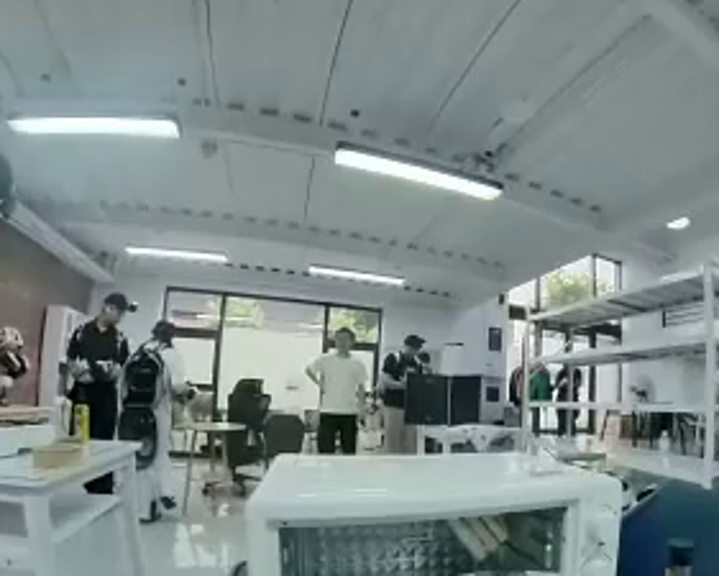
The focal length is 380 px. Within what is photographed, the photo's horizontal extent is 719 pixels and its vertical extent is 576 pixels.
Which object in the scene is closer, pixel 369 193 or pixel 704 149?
pixel 704 149

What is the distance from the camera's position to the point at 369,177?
3624mm

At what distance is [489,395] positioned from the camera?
10.464 feet

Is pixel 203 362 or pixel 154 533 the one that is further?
pixel 203 362

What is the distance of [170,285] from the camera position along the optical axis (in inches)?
214.42

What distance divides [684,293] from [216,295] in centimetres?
536.4

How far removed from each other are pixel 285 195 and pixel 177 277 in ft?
7.55

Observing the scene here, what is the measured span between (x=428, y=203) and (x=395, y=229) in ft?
2.44

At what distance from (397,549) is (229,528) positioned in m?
3.02

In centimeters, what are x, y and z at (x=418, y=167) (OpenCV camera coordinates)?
(36.7, -82.1, 265.8)

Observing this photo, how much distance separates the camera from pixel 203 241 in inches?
191.45

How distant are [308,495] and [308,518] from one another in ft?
0.07

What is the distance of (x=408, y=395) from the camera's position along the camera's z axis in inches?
133.05

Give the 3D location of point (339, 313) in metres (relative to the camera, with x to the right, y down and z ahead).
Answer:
(-0.280, 0.340, 5.431)

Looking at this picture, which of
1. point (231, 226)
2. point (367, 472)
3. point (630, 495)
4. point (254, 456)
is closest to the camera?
point (367, 472)

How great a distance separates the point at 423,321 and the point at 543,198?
8.962 feet

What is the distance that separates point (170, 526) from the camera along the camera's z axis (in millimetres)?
2881

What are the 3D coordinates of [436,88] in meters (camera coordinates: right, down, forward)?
(0.421, -1.303, 2.453)

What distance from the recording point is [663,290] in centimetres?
216.3

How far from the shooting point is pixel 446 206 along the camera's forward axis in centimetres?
389.4

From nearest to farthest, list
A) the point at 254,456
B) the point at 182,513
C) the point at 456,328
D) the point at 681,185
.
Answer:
the point at 681,185
the point at 182,513
the point at 254,456
the point at 456,328

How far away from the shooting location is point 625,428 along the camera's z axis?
440.6 centimetres

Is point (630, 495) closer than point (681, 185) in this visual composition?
Yes
